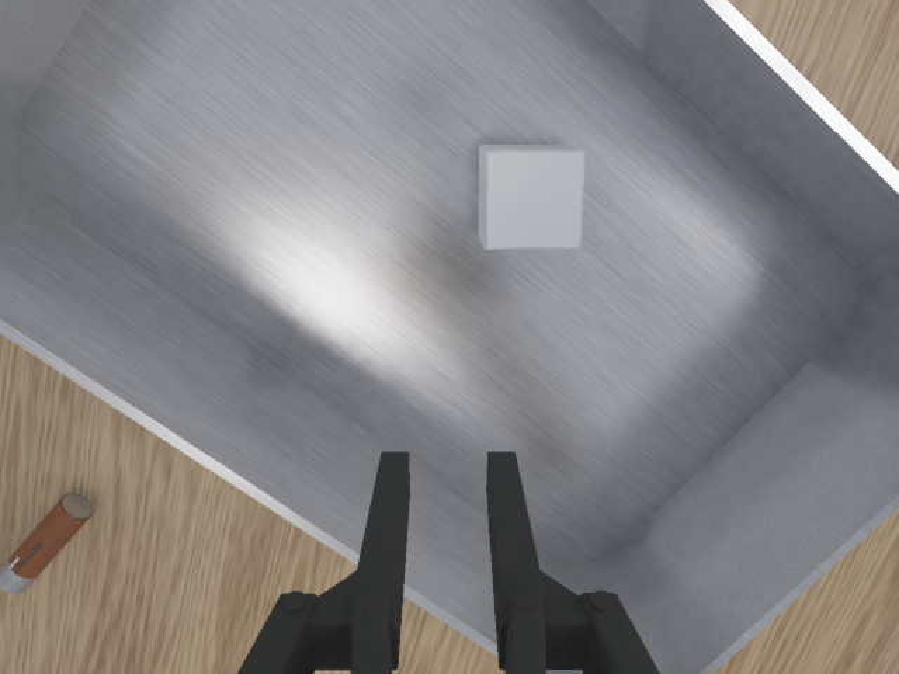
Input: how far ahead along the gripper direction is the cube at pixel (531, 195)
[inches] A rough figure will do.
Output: approx. 3 inches
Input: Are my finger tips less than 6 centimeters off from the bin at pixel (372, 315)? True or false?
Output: false
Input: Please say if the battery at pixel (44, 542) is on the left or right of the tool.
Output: left
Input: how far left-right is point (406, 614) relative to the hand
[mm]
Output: 19 millimeters left
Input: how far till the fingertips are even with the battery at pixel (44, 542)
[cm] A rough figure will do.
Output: approx. 7 centimeters
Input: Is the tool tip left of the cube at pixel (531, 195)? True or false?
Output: true
